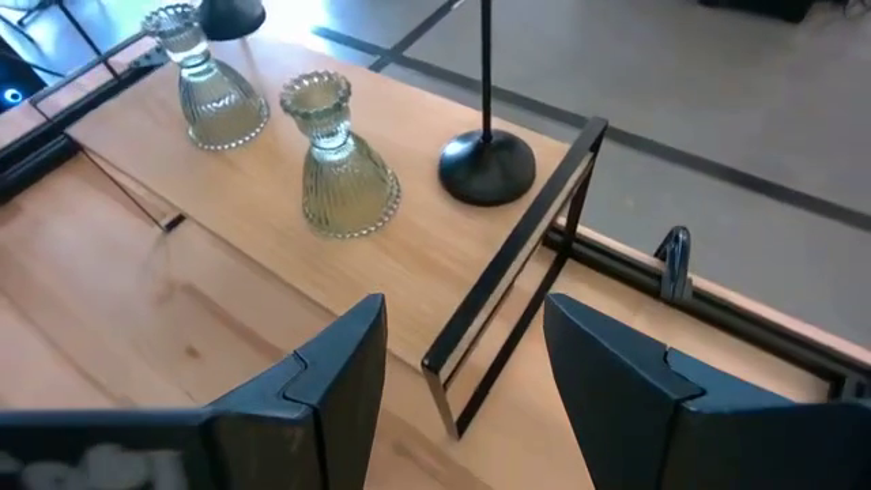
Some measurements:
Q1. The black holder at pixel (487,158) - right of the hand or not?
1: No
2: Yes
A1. 2

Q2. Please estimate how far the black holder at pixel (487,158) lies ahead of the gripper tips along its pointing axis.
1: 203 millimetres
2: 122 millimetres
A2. 1

